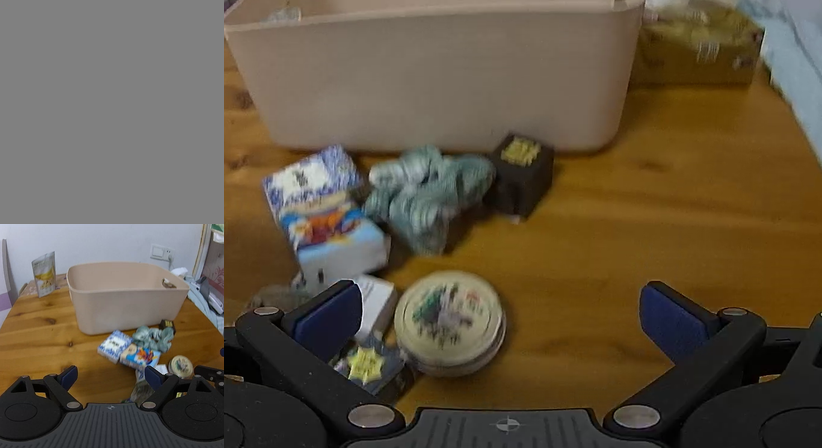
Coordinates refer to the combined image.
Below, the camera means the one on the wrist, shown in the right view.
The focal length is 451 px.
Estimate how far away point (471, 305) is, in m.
0.21
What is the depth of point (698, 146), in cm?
32.7
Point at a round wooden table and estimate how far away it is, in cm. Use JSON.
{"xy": [678, 204], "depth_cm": 28.4}
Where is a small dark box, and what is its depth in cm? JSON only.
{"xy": [520, 171], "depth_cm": 26.5}
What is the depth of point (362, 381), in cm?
17.9
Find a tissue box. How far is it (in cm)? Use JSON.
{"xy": [697, 47], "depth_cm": 35.2}
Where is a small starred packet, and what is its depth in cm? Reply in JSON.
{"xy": [372, 366], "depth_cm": 18.5}
